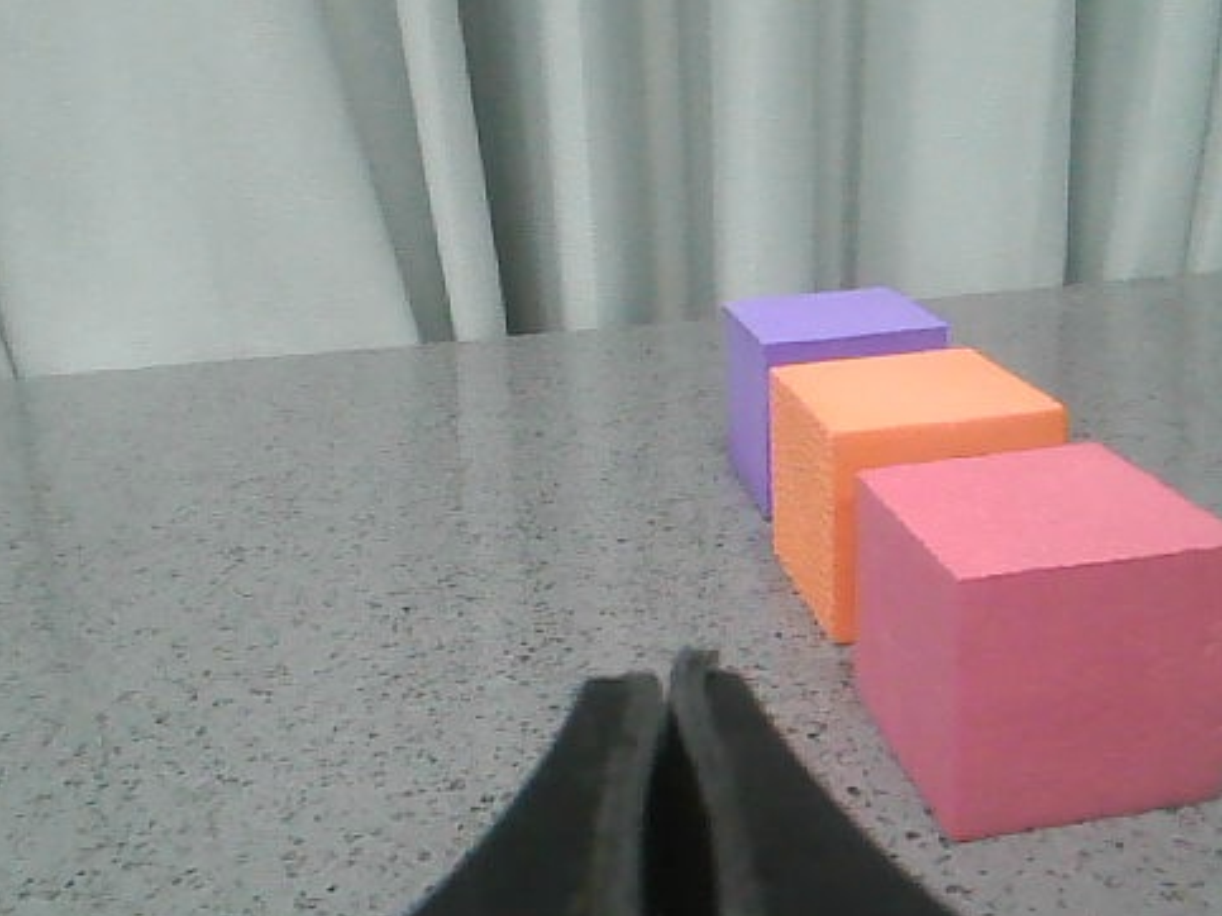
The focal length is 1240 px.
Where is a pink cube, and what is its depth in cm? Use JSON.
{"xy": [1053, 606], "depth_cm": 23.4}
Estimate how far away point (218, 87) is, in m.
0.587
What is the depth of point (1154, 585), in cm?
23.6
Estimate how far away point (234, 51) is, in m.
0.582
